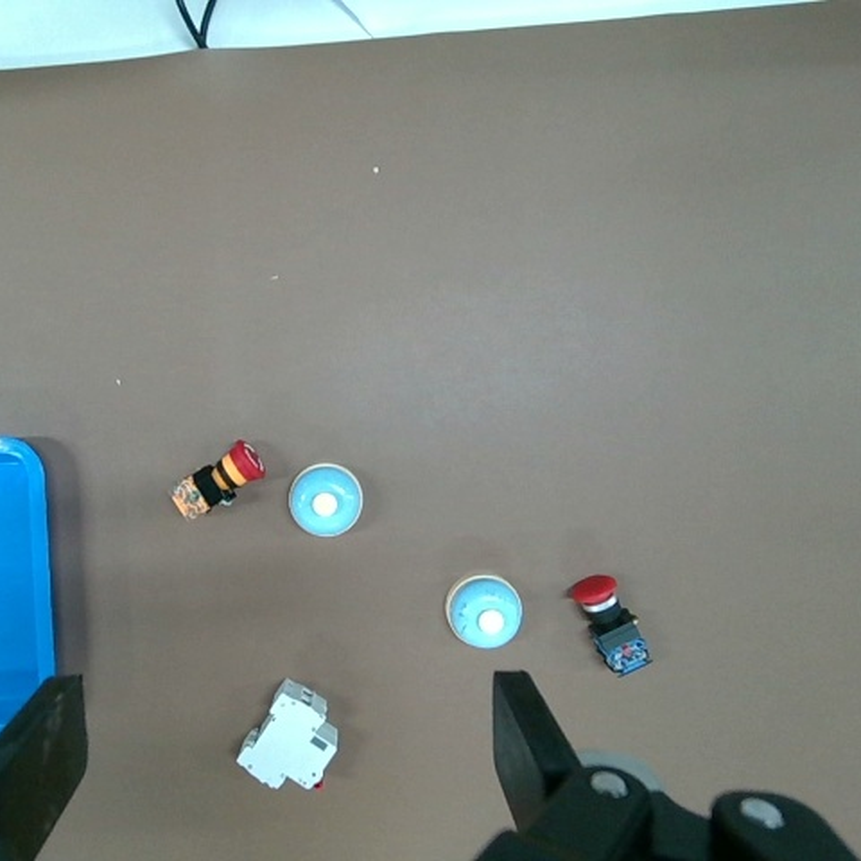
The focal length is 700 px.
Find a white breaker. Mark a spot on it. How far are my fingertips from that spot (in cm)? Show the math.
Where the fingertips would meet: at (288, 685), depth: about 16.4 cm
White breaker: at (287, 736), depth: about 58.3 cm
Forward = object depth - fingertip depth = 58.3 - 16.4 = 41.9 cm
Right of the fingertips: about -2.8 cm
Down from the fingertips: about 19.6 cm
Total distance = sqrt(forward^2 + right^2 + down^2) = sqrt(41.9^2 + (-2.8)^2 + 19.6^2) = 46.3 cm
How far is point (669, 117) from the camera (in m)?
0.59
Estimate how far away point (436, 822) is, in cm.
61.4
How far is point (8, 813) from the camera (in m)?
0.11
